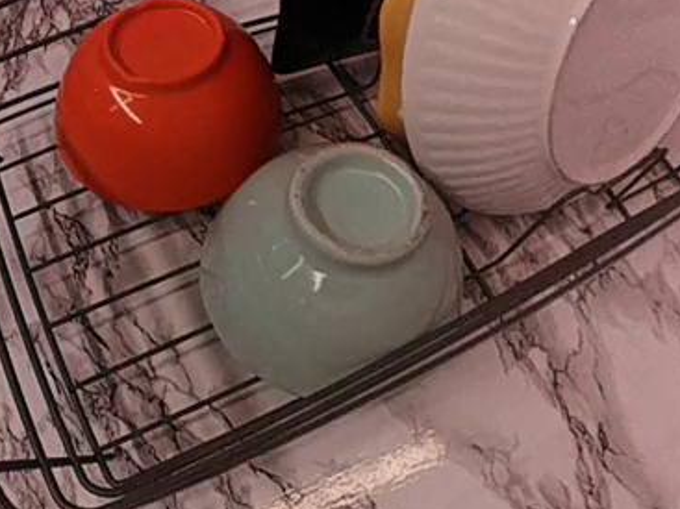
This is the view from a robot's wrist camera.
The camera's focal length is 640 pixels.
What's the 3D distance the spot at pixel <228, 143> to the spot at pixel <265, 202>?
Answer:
Somewhere around 5.3 cm.
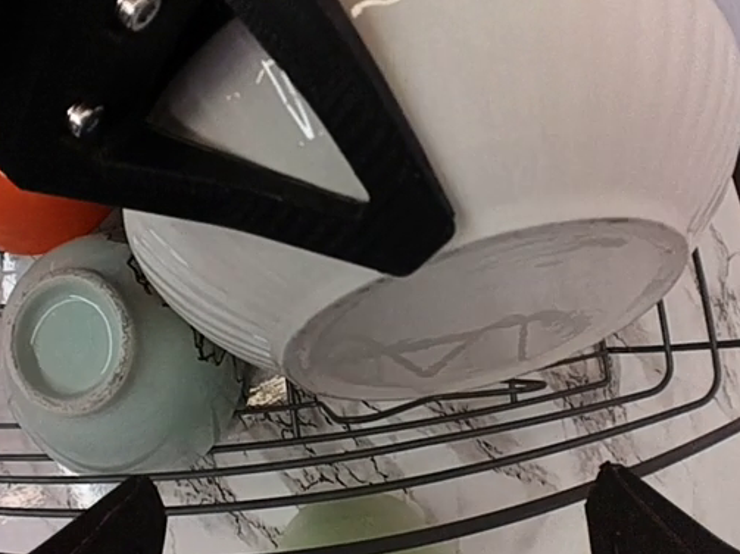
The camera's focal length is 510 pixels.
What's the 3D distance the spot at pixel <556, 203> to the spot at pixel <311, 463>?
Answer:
Somewhere around 19.1 cm.
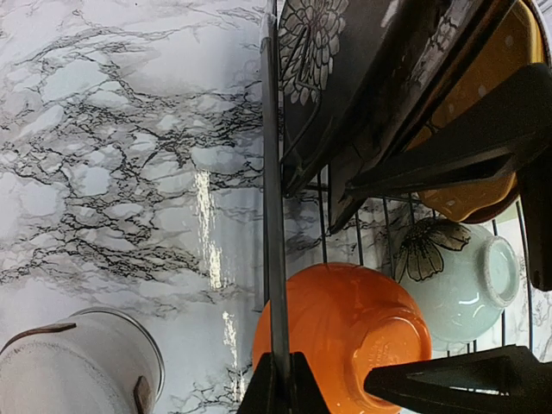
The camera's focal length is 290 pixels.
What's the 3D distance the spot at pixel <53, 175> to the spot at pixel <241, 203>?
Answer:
Somewhere around 13.9 cm.
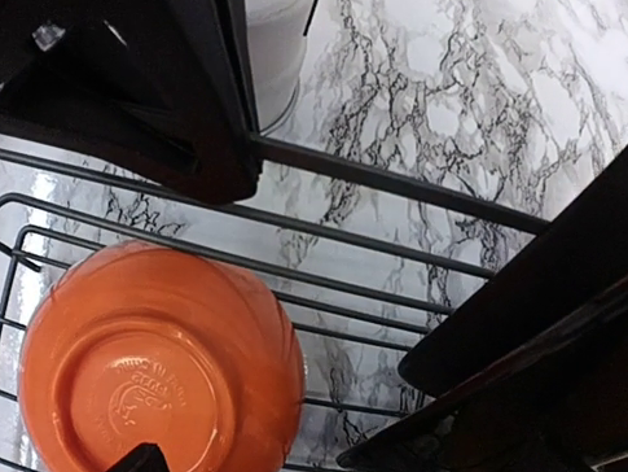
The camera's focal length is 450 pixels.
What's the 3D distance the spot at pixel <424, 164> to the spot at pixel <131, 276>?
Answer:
Somewhere around 16.5 cm.
